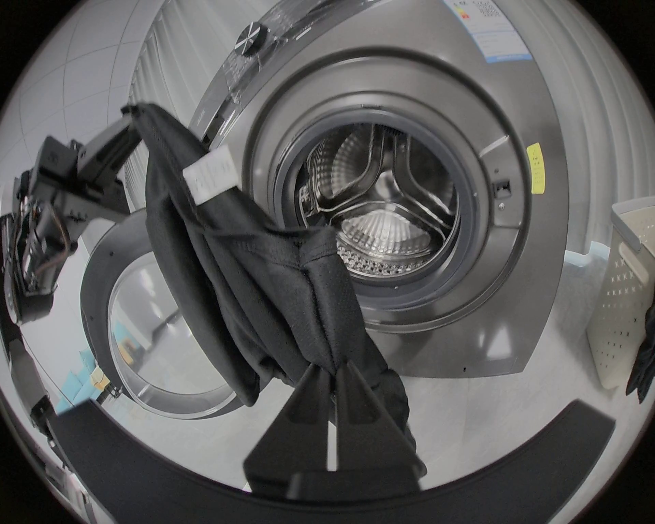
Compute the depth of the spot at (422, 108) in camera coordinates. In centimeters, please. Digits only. 14.3
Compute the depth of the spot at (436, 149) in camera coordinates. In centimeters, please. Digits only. 16.0
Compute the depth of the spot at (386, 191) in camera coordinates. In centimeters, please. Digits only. 48.5
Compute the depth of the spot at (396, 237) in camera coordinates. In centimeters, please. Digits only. 52.9
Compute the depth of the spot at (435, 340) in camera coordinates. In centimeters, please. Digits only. 31.1
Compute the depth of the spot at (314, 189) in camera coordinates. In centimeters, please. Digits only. 58.7
